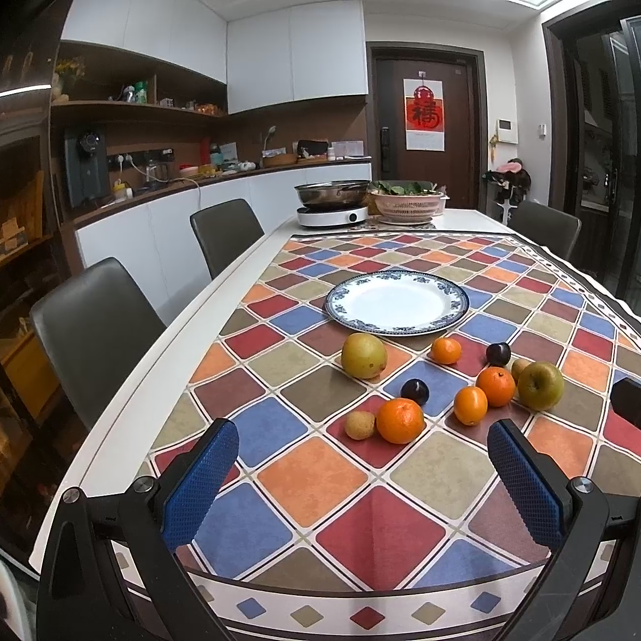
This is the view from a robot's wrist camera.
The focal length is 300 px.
If you tore the picture into two strips with a vertical tear separating the yellow fruit at (x=365, y=357) from the apple at (x=540, y=386), which strip would the apple at (x=540, y=386) be on, the left or right strip?
[A] right
[B] left
A
When the small tan fruit at (x=359, y=423) and the apple at (x=540, y=386) are slid together sideways, which edge of the apple at (x=540, y=386) makes contact, left or right?
[A] left
[B] right
A
